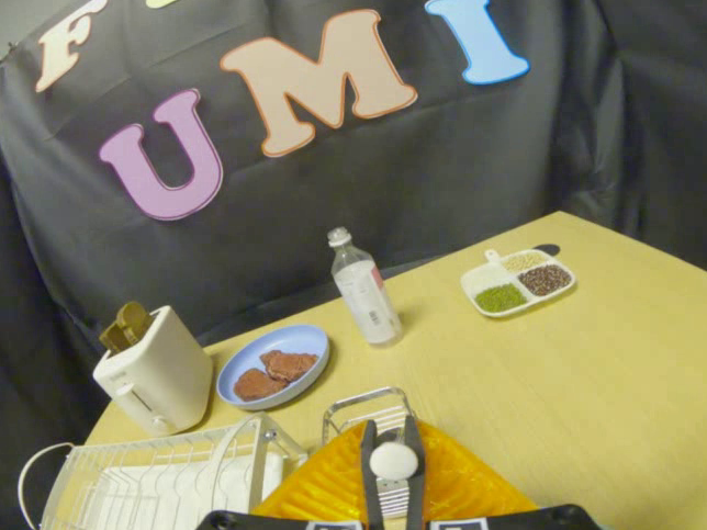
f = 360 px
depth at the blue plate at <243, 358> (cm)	60.3
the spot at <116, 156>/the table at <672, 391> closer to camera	table at <672, 391>
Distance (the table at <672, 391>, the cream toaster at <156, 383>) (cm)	65.4
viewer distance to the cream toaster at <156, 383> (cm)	45.3
